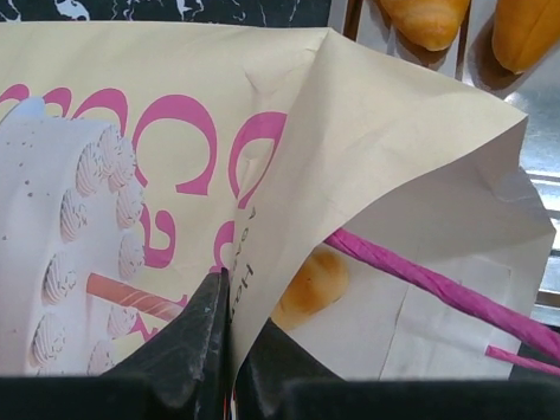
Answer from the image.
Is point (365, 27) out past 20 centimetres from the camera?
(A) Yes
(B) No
A

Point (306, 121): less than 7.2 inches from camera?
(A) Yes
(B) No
A

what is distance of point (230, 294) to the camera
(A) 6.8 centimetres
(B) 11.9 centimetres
B

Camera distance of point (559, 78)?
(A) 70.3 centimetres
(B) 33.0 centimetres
B

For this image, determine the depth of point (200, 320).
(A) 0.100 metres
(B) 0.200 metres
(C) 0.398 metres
A

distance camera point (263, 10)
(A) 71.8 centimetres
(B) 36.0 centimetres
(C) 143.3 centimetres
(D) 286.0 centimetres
B

